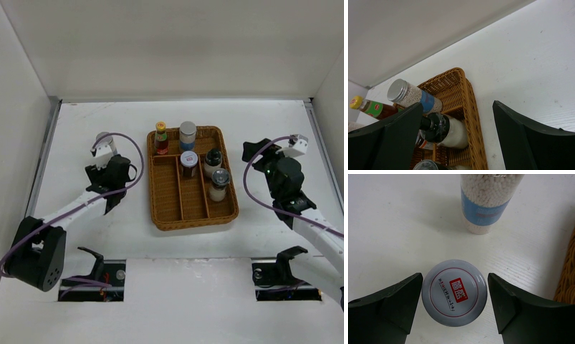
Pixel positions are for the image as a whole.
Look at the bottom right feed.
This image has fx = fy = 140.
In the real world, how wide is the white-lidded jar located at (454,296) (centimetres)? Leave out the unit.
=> 5.9
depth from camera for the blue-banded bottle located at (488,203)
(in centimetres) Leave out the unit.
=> 13.8
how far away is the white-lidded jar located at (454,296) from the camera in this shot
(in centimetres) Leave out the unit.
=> 12.4
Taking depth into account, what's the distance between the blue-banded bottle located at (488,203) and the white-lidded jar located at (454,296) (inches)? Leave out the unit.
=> 3.8
